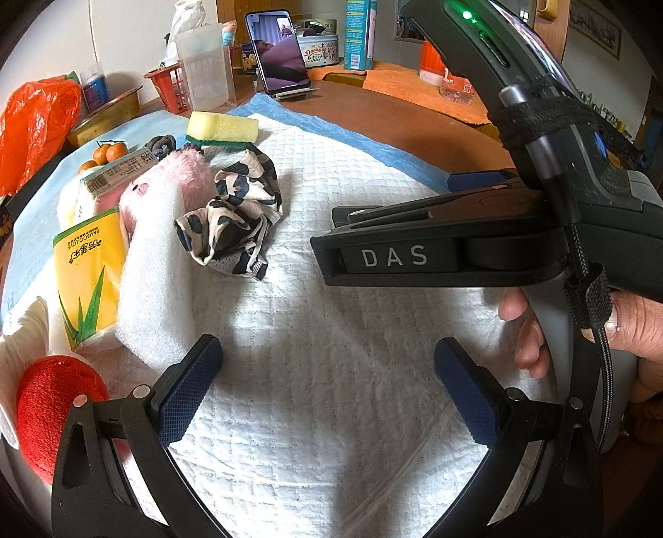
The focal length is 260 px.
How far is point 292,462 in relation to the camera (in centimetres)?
8.5

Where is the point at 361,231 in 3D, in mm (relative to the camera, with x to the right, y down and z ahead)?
(10, -12, 79)

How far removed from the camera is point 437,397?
0.100 m

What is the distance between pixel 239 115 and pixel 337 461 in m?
0.348

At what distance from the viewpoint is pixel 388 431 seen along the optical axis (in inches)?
3.65

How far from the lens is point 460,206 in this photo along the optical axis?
0.224ft

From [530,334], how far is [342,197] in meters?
0.146

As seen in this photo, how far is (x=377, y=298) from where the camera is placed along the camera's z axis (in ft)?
0.425

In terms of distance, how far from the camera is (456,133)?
0.259m

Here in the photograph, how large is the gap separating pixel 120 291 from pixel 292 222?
0.110m

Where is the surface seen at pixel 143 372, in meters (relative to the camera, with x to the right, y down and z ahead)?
(-0.099, 0.054, 0.102)

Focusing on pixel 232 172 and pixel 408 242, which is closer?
pixel 408 242

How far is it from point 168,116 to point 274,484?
0.519m

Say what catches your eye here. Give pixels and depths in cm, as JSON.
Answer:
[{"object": "foam block", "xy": [155, 282], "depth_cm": 8.7}]

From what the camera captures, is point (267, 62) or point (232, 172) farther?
point (267, 62)

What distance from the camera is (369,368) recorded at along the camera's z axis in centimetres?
10.9

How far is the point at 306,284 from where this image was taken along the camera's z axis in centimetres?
13.4

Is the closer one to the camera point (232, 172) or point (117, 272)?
point (117, 272)
